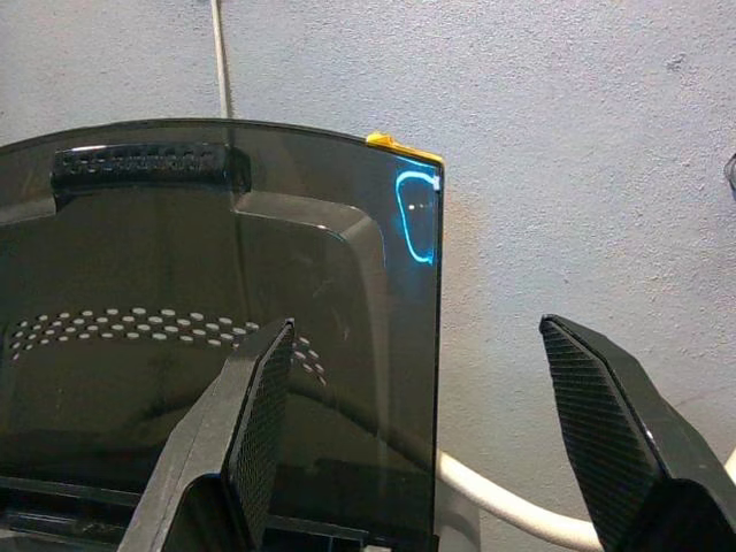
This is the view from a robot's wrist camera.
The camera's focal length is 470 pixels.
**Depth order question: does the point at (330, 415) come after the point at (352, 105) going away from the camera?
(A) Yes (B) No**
(B) No

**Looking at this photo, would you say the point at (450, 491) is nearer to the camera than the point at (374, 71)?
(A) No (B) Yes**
(B) Yes

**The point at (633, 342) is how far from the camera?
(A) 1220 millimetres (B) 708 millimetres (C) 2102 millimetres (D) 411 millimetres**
(D) 411 millimetres

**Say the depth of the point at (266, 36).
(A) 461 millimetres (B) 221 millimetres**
(A) 461 millimetres

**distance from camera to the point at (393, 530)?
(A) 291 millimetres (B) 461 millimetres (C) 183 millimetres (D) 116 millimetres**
(A) 291 millimetres

